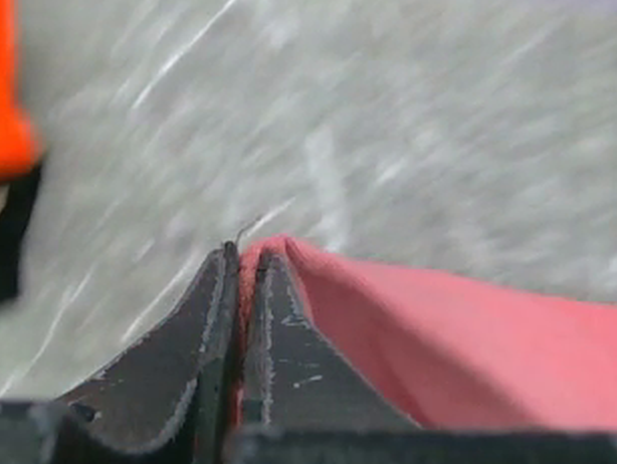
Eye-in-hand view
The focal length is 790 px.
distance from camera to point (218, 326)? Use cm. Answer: The camera is 10.6 centimeters from point (218, 326).
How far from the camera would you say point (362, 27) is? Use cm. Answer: I'd estimate 68.4 centimeters.
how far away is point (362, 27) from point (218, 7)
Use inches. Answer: Somewhere around 5.1 inches.
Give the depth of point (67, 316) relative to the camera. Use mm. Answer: It's 512 millimeters away.
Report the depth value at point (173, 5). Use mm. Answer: Point (173, 5) sits about 630 millimeters away.
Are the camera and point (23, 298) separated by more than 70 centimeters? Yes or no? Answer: No.
